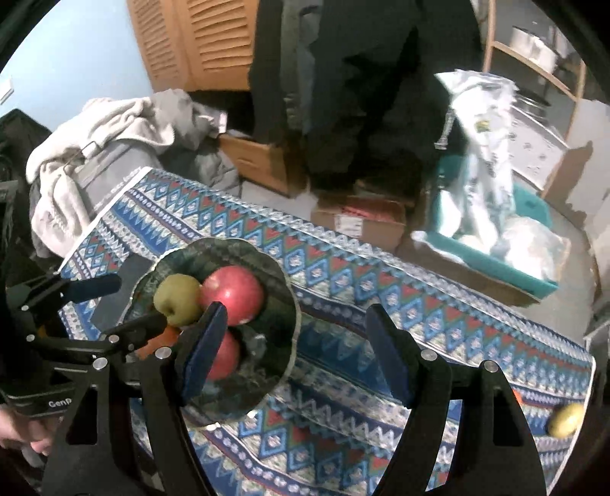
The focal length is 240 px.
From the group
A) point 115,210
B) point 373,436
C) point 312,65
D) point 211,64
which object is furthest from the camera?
point 211,64

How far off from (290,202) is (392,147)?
0.494 m

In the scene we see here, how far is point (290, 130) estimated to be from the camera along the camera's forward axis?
518mm

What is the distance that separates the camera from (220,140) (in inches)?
33.09

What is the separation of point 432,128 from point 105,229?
703 millimetres

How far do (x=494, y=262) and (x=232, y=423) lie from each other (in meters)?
0.470

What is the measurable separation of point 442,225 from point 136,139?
0.692 meters

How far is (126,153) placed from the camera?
0.430 metres

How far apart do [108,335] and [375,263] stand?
0.931 ft

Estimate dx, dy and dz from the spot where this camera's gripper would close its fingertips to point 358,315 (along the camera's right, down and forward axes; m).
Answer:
(0.071, 0.041, 0.121)

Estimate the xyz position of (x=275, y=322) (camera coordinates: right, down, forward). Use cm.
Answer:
(-2.4, 9.1, 27.3)

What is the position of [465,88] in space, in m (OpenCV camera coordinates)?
(0.271, -0.252, 0.234)

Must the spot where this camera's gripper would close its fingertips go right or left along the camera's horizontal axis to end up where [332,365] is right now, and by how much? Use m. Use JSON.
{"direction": "right", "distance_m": 0.039}

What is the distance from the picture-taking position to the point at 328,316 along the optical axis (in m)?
0.265

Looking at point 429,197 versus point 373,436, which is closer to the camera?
point 373,436

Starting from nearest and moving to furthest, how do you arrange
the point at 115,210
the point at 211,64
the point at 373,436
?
the point at 373,436 → the point at 115,210 → the point at 211,64

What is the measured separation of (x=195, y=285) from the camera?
0.892 ft

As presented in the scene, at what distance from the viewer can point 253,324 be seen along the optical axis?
28.0 cm

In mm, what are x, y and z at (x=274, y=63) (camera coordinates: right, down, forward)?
(-45, -396, 395)

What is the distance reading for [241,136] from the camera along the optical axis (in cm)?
82.6

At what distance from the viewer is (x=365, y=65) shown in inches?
11.46

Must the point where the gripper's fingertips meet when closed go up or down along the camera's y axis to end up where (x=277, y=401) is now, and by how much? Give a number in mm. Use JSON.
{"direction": "down", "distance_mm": 128}

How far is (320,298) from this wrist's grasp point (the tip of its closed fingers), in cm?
16.5

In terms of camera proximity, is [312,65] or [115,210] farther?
[115,210]

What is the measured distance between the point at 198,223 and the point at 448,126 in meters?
0.457

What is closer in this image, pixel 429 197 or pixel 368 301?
pixel 368 301

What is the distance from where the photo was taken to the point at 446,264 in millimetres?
371
